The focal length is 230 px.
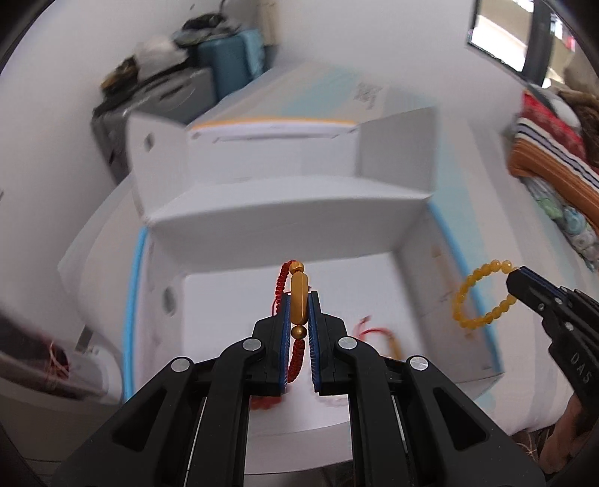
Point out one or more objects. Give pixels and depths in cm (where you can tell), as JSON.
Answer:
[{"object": "open white box", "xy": [231, 292], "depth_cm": 29.4}, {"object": "striped pillow", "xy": [550, 157]}, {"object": "gold bar", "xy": [298, 300], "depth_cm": 11.6}]

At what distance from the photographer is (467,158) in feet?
2.007

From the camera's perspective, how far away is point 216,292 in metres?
0.292

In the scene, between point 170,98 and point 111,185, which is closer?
point 170,98

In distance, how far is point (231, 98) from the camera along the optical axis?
2.305ft

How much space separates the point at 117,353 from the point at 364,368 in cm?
37.9

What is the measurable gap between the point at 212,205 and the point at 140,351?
157mm

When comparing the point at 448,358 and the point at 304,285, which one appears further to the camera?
the point at 448,358

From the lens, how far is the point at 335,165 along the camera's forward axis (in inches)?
17.48

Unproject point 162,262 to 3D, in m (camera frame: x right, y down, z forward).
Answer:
(-0.156, 0.018, 0.233)

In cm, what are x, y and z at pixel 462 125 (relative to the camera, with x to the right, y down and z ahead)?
(77.0, -56.8, 75.6)

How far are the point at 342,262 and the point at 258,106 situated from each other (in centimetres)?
61.7

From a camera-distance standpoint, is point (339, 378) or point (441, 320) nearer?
point (339, 378)

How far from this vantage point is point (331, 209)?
0.246 metres

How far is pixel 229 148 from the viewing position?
1.291ft

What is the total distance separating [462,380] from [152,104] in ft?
3.005

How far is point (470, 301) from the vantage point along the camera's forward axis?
189 millimetres

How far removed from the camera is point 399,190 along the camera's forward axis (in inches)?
10.74
